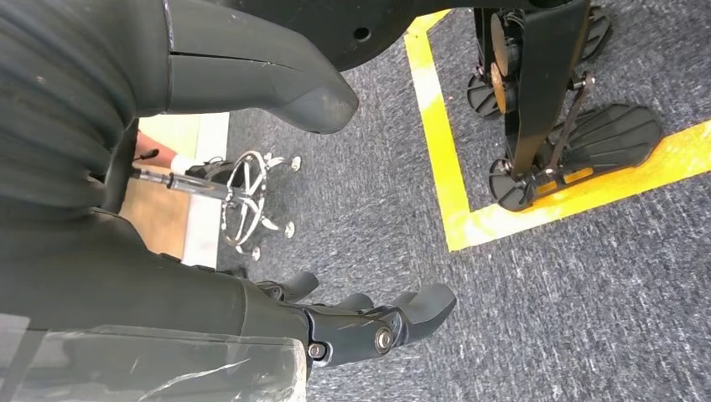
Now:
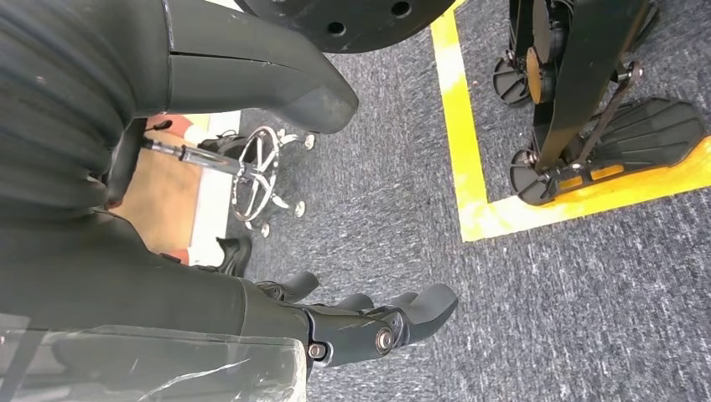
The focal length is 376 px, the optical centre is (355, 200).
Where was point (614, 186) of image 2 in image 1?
[587, 188]
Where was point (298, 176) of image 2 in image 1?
[286, 198]
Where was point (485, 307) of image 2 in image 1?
[475, 314]
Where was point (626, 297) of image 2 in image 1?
[607, 294]
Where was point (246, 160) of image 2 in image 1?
[234, 185]
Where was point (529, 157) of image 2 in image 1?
[505, 165]
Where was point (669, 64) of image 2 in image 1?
[625, 72]
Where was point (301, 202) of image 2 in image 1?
[290, 223]
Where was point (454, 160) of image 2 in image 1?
[435, 173]
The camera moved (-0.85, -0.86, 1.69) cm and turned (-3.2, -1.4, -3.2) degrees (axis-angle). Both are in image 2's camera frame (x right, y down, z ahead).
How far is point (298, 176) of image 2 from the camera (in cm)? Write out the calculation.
Same point in image 1: (286, 198)
Lens distortion: small
With the camera's turn undone = (286, 198) rotated by (3.2, 1.4, 3.2) degrees = (296, 173)
Parallax in y = 173 - 176 = -3 px, too small to triangulate
Depth ≈ 106.5 cm
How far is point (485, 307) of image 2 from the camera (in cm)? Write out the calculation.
Same point in image 1: (475, 314)
Lens distortion: small
With the camera's turn undone = (475, 314) rotated by (3.2, 1.4, 3.2) degrees = (477, 299)
Parallax in x = 477 - 485 = -8 px, too small to triangulate
Depth ≈ 61.8 cm
